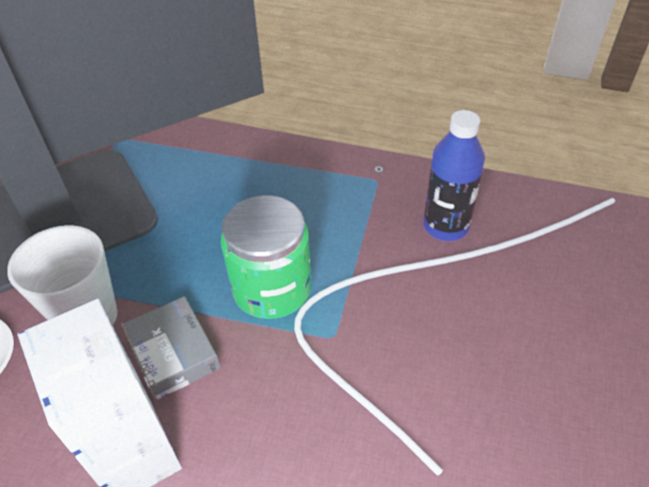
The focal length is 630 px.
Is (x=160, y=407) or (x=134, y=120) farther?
(x=134, y=120)

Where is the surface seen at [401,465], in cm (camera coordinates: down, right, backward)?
(20.7, 7.2, -58.1)

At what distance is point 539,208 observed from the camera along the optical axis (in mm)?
792

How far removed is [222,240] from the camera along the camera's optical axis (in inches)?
25.36

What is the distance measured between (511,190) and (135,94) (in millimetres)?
482

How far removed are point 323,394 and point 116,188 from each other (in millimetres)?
391

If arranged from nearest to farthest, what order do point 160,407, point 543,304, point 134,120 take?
point 160,407, point 543,304, point 134,120

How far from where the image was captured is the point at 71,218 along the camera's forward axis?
2.521 ft

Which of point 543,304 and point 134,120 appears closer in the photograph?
point 543,304

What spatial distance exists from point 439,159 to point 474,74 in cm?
158.5

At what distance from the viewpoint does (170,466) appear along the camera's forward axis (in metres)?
0.573

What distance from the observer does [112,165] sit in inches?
33.20

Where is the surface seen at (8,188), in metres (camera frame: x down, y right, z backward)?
(-0.060, -0.341, -0.700)

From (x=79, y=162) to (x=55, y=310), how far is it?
0.293 metres

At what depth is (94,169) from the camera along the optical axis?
0.839 metres

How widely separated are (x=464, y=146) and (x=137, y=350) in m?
0.397

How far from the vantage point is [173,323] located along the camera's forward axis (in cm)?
65.7

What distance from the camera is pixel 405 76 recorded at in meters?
2.134

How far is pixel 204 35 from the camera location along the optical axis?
0.726 m

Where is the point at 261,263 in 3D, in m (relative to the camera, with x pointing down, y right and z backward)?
(0.020, -0.061, -0.619)

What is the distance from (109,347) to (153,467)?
0.141m

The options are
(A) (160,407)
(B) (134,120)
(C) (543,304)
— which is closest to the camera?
(A) (160,407)
